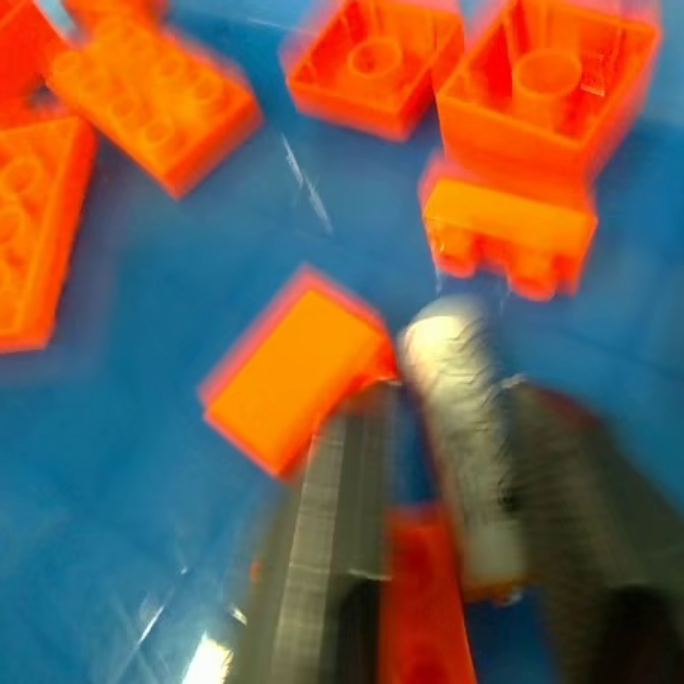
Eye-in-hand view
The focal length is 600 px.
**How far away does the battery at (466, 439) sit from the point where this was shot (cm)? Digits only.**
10.1

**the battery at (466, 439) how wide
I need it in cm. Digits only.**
1.3

